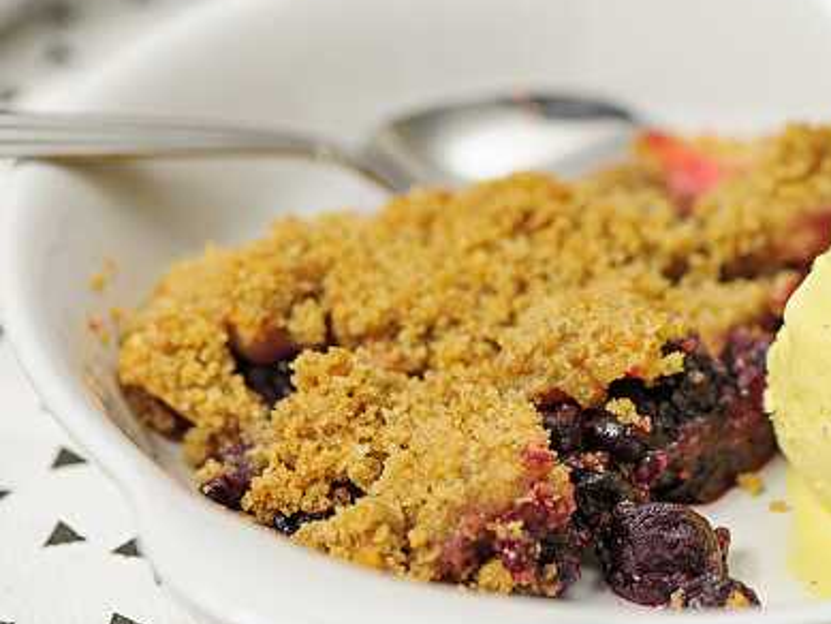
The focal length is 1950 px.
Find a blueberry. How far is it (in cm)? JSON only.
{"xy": [659, 552], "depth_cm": 23.1}
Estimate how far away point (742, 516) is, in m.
0.252
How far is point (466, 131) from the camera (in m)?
0.320
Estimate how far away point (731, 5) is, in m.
0.329
